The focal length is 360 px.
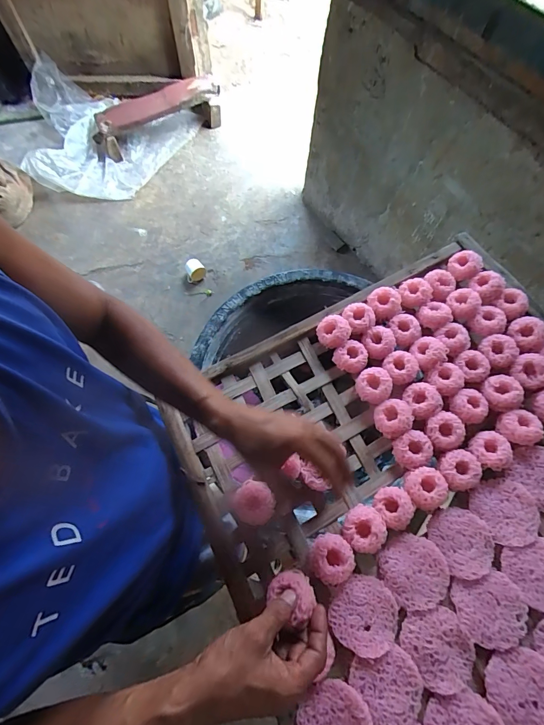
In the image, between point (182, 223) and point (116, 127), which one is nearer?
point (182, 223)

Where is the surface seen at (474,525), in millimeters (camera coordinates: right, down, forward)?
(253, 204, 450)

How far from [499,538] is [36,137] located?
2731 millimetres

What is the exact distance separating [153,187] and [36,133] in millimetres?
844

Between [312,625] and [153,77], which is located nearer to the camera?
[312,625]

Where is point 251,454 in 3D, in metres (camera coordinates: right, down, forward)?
(-0.023, 0.101, 0.396)

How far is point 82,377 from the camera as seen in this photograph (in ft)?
0.993

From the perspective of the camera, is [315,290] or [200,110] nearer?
[315,290]

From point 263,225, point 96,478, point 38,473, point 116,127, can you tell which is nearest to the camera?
point 38,473

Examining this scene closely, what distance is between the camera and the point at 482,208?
1.012 meters

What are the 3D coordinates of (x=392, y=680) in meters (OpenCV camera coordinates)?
(0.131, 0.345, 0.391)

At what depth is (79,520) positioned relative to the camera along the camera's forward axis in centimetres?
27.5

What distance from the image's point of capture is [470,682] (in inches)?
15.16

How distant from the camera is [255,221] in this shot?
1712mm

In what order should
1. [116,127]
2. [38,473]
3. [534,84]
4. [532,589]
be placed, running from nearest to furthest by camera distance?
[38,473], [532,589], [534,84], [116,127]

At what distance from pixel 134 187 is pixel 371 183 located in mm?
1227

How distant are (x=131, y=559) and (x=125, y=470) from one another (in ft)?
0.265

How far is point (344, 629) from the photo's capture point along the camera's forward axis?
41.1cm

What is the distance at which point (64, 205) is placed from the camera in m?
1.796

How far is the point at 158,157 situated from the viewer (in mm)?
1935

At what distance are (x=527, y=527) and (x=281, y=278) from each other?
789 mm

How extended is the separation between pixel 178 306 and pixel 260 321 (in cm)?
60.5

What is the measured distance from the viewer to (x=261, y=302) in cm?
106.1
